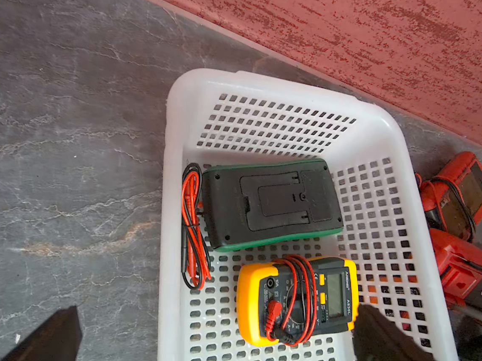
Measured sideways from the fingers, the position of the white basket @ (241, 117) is 2.7 centimetres to the right.
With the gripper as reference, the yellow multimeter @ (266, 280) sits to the right.
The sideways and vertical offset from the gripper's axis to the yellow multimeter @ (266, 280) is 4.7 centimetres to the right and 12.0 centimetres down.
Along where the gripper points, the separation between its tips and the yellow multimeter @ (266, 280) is 12.2 centimetres.
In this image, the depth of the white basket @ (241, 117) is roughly 28.4 centimetres.
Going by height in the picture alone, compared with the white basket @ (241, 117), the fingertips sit lower.
